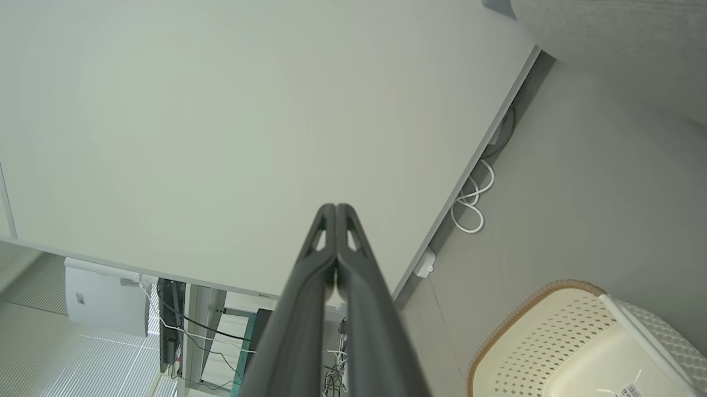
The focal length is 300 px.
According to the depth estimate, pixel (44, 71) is 566 mm from the camera.
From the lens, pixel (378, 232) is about 874 mm away.
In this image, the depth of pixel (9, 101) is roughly 589 mm.
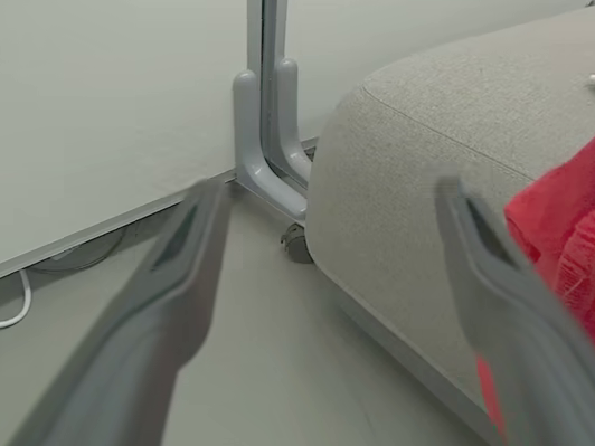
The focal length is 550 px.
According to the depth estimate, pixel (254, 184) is 868 mm from the camera.
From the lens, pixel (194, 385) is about 670 mm away.
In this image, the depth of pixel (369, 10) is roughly 889 mm.
